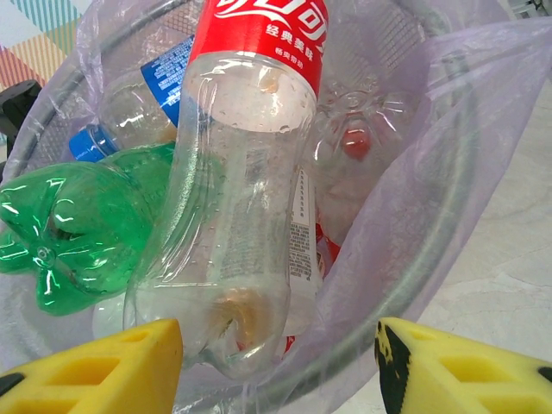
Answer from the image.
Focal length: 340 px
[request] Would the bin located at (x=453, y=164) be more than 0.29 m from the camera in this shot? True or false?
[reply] False
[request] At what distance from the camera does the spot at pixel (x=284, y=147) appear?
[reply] I'd estimate 0.141 m.
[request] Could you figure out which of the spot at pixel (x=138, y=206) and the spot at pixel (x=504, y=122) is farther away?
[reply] Looks like the spot at pixel (x=138, y=206).
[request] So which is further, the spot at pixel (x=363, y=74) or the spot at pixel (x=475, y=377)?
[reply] The spot at pixel (x=363, y=74) is further.
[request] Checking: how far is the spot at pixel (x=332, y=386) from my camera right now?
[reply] It's about 0.107 m away.
